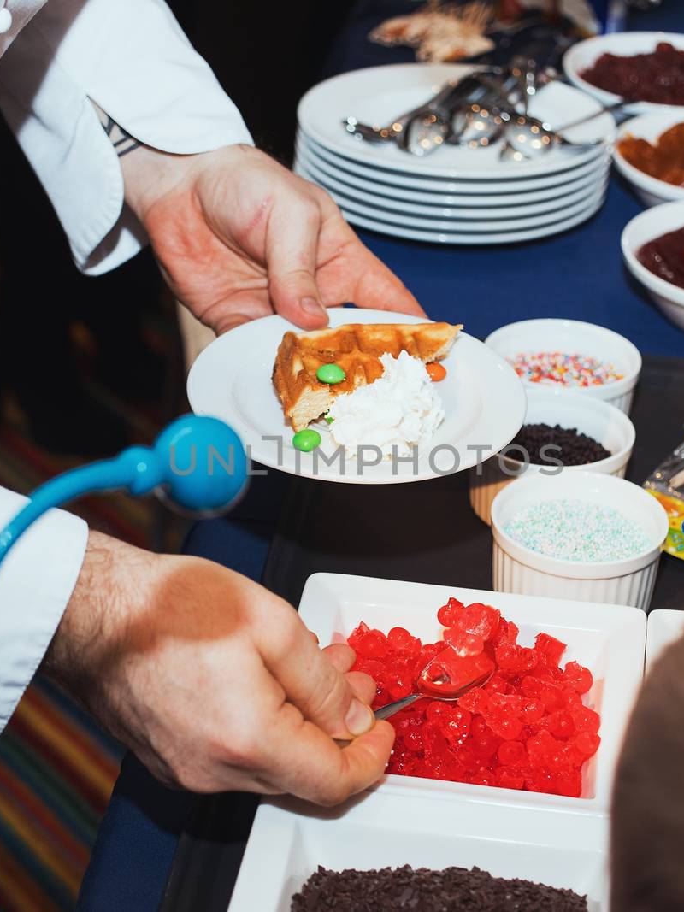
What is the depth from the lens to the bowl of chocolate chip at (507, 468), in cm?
100.3
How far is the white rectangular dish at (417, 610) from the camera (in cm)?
92.2
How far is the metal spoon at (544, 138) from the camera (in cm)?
125.2
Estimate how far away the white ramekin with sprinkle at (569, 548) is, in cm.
95.4
